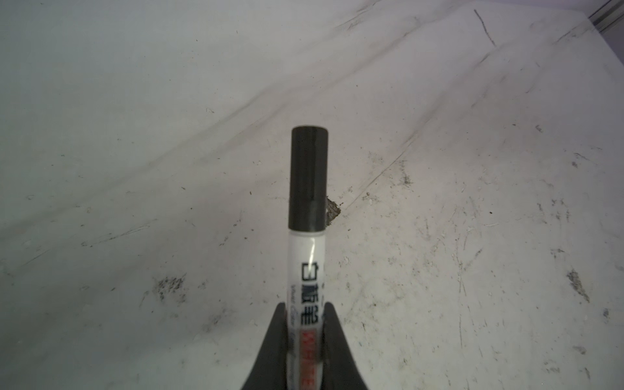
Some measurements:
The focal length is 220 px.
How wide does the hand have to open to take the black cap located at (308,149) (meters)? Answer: Maybe 0.012 meters.
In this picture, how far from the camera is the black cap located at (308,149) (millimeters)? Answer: 75 millimeters or so.
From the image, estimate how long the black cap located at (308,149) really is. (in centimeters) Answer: Maybe 3.3 centimeters.
